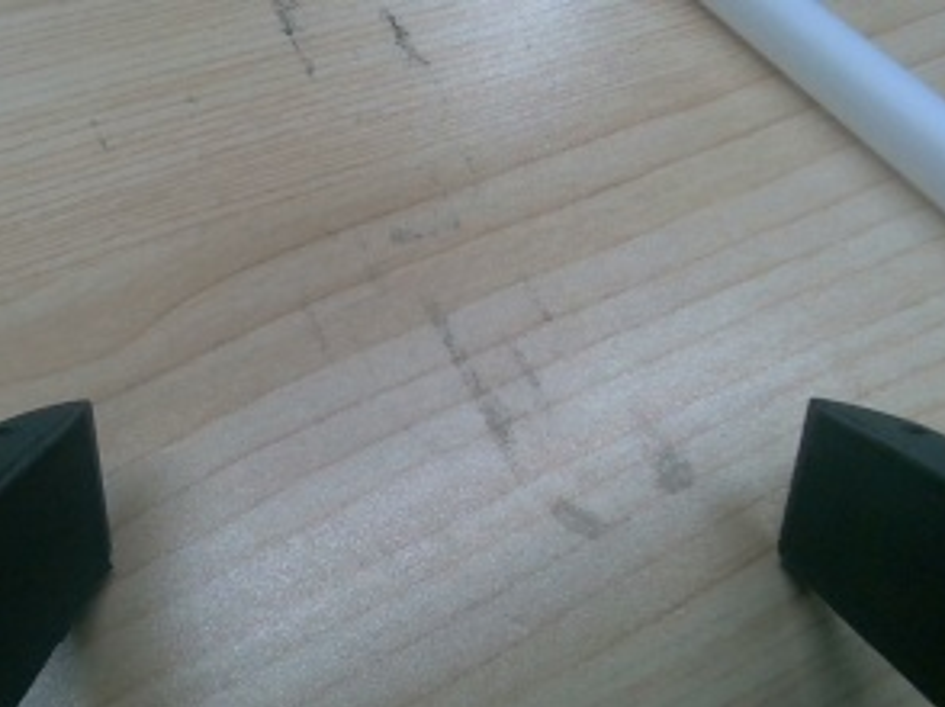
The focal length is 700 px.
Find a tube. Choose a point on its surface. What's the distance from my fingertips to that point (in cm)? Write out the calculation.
Where the fingertips would meet: pixel (429, 432), depth: about 11.4 cm
Tube: pixel (911, 136), depth: about 13.4 cm
Forward = object depth - fingertip depth = 13.4 - 11.4 = 2.0 cm
Right of the fingertips: about 9.5 cm
Down from the fingertips: about -5.6 cm
Total distance = sqrt(forward^2 + right^2 + down^2) = sqrt(2.0^2 + 9.5^2 + (-5.6)^2) = 11.2 cm
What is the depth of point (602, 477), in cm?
10.6
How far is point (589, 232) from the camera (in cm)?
12.6
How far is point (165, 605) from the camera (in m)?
0.098
